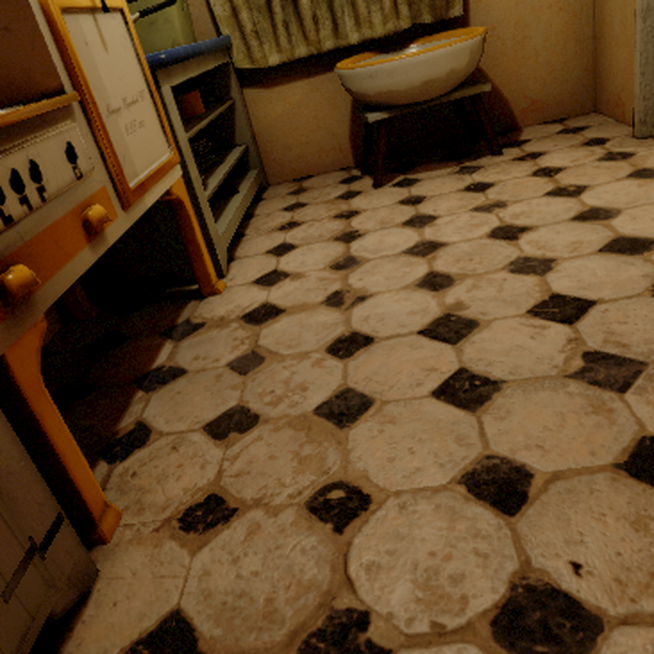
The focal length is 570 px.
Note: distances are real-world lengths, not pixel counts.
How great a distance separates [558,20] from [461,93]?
779mm

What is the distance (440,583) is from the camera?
2.91 feet

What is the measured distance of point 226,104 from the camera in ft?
9.17

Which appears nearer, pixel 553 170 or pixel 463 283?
pixel 463 283

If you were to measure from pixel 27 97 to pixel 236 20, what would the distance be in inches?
73.4

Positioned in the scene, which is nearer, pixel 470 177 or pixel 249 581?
pixel 249 581

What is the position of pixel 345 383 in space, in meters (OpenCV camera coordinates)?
(0.04, 0.14, 1.41)

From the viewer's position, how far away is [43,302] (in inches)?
41.6

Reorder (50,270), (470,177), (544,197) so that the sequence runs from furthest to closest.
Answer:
(470,177), (544,197), (50,270)

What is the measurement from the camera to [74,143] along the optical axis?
123 centimetres

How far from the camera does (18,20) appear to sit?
3.92 ft

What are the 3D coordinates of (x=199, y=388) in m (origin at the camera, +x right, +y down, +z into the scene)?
(-0.35, 0.17, 1.54)

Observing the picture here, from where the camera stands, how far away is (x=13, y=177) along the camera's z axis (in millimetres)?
994

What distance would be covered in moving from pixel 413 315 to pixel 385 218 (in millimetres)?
854

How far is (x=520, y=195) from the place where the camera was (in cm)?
224

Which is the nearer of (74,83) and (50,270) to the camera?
(50,270)

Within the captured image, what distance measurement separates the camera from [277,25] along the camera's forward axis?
2840 mm

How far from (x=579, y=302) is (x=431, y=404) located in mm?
526

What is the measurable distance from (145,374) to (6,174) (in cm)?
80

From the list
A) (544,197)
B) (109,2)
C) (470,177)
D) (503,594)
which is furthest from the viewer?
(470,177)

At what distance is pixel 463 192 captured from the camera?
243 cm

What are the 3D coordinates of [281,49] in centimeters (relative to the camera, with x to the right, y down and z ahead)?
(-24, -142, 288)

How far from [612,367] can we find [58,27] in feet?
4.65
